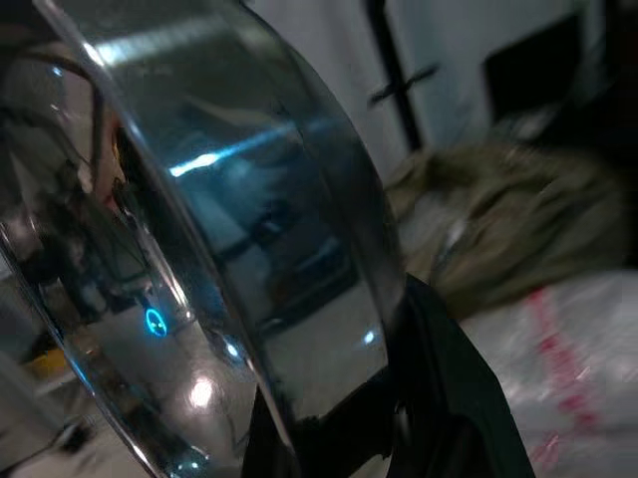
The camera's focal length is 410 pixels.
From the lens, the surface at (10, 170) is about 16.9 centimetres away.
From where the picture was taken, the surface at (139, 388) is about 19.7 centimetres away.
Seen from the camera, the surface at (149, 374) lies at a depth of 19.1 centimetres.
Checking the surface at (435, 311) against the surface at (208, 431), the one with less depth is the surface at (435, 311).
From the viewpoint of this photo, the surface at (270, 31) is 7.4 centimetres away.
